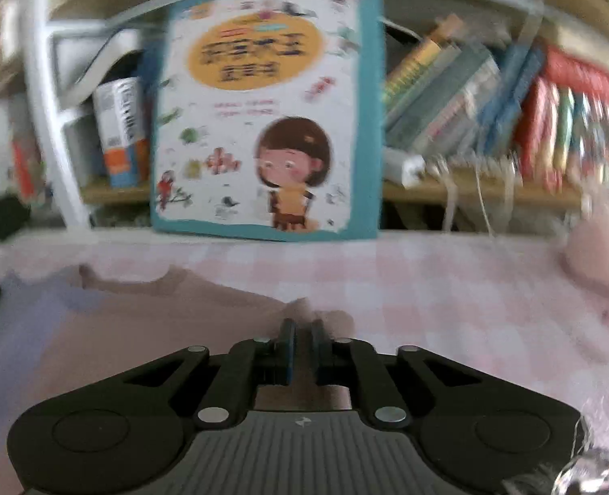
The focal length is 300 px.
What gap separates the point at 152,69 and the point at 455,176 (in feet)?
1.32

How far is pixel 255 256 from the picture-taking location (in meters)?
0.26

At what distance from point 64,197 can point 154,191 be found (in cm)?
17.9

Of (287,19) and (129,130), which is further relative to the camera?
(129,130)

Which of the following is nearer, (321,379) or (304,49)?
(321,379)

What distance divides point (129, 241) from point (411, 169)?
31.7 centimetres

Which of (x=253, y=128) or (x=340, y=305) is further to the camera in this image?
(x=253, y=128)

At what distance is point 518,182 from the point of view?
0.898 ft

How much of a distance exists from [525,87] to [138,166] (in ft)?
1.67

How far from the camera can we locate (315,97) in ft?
0.82

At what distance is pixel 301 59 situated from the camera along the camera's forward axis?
0.801 ft

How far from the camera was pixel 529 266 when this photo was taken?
9.00 inches

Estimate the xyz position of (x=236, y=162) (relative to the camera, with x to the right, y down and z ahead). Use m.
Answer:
(-0.065, -0.082, 0.277)

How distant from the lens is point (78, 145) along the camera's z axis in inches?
13.26

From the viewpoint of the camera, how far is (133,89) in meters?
0.30

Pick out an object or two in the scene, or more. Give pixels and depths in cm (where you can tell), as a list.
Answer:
- taupe-pink cloth [170,321]: 16.4 cm
- large picture book [267,120]: 26.3 cm
- lavender cloth [25,309]

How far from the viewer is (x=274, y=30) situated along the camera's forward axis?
0.24 meters

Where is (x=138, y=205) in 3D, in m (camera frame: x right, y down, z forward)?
(-0.249, -0.065, 0.403)
